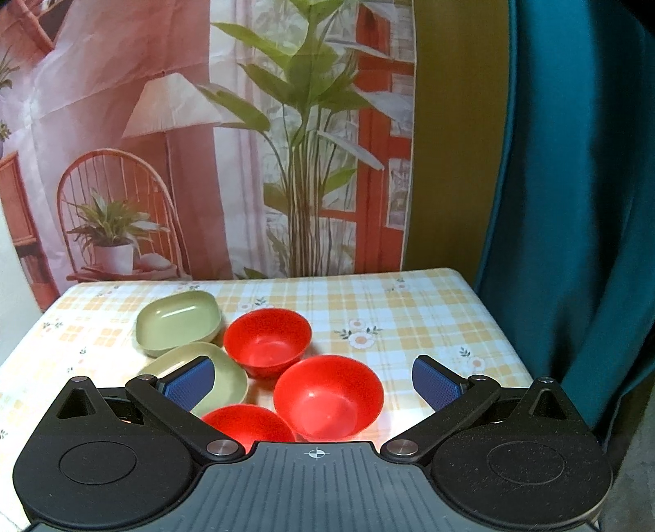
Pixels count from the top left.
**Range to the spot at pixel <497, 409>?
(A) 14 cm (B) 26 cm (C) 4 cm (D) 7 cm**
D

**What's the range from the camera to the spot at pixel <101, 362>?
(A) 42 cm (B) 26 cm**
A

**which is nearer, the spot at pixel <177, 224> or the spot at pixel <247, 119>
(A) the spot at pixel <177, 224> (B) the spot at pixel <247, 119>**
B

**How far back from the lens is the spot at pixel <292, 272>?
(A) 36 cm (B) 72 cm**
B

